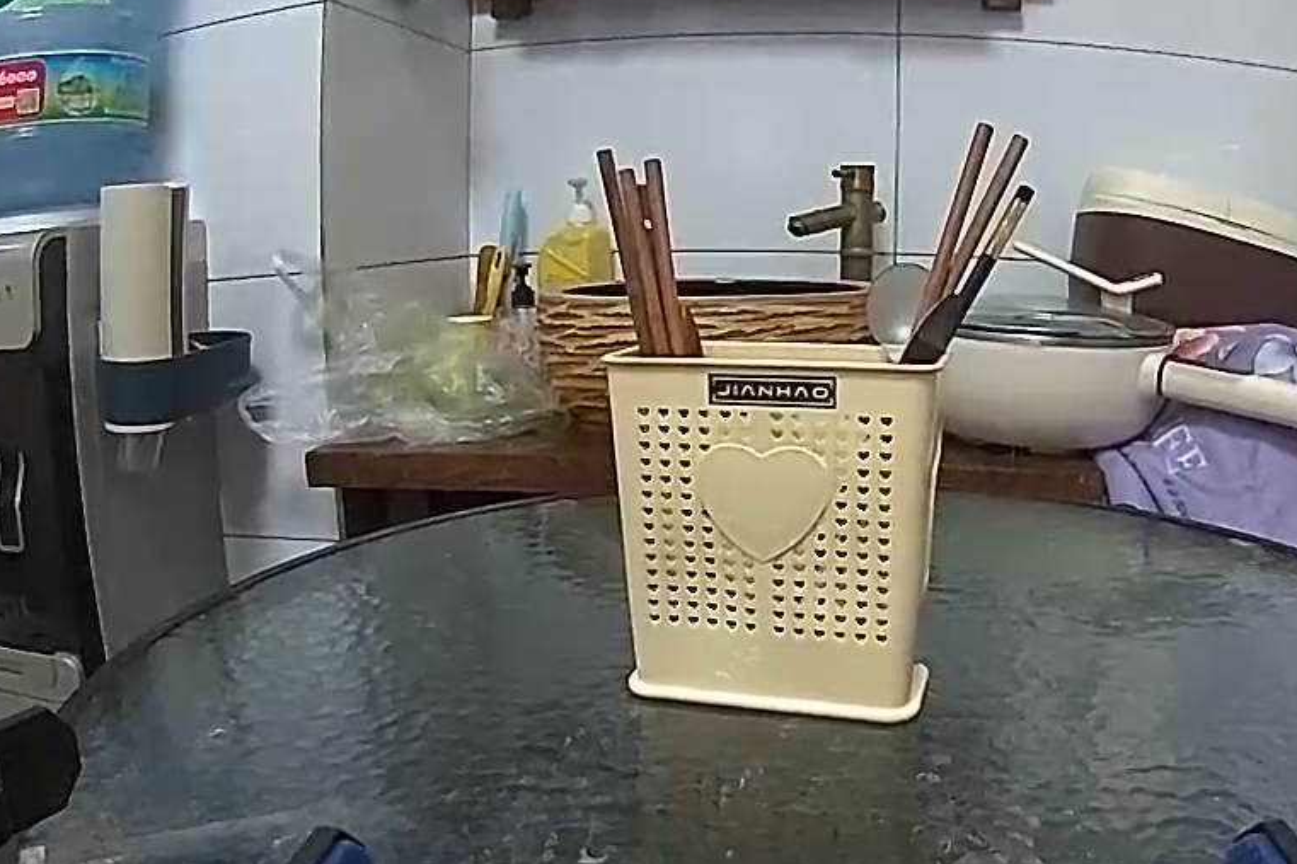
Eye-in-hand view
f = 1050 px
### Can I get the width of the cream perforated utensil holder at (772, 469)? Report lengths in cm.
It measures about 13.2 cm.

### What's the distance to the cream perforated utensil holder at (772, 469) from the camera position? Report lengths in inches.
Looks like 16.9 in.

